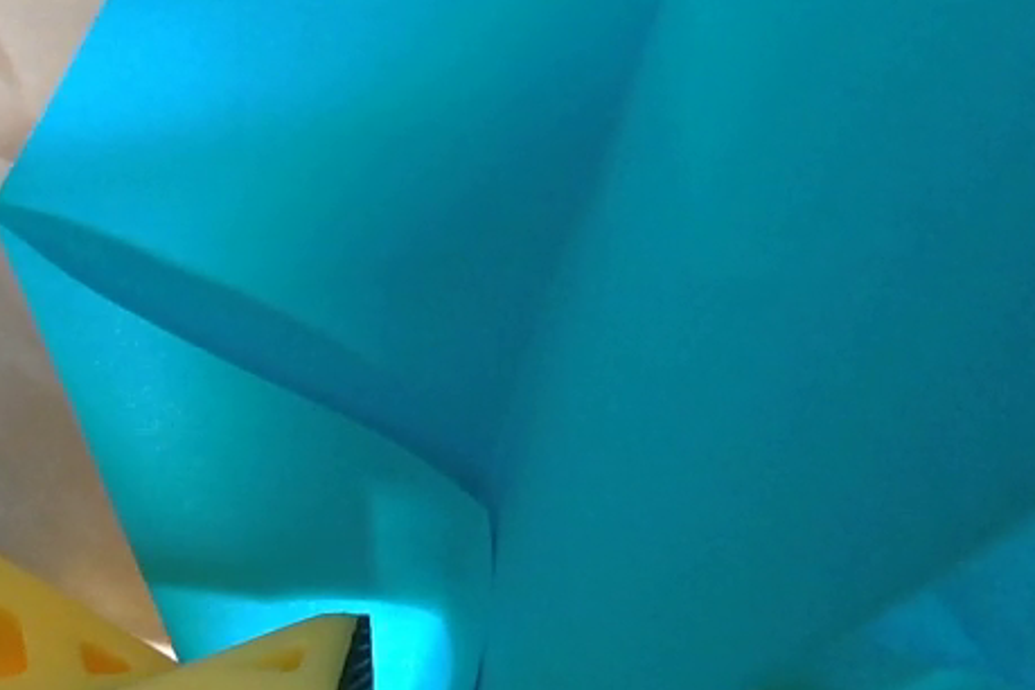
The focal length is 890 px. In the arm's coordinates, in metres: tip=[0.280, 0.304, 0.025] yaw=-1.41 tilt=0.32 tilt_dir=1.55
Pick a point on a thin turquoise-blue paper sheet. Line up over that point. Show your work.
Thin turquoise-blue paper sheet: pixel (571, 208)
Where the gripper would land: (440, 632)
Error right in the image: about 0.010 m
Error up in the image: about 0.046 m
Image right, in the arm's axes = (cos(yaw), sin(yaw)) = (cos(-1.41), sin(-1.41)) = (0.160, -0.987)
Image up, in the arm's axes = (-sin(yaw), cos(yaw)) = (0.987, 0.160)
Move = error right * image right + error up * image up = 0.010 * (0.160, -0.987) + 0.046 * (0.987, 0.160) = (0.047, -0.003) m
Target = tip + move = (0.280, 0.304) + (0.047, -0.003) = (0.327, 0.301) m
Length of the move = sqrt(0.047^2 + (-0.003)^2) = 0.047 m
Lined up before moving (within 0.02 m)? 0.047 >= 0.02, so no
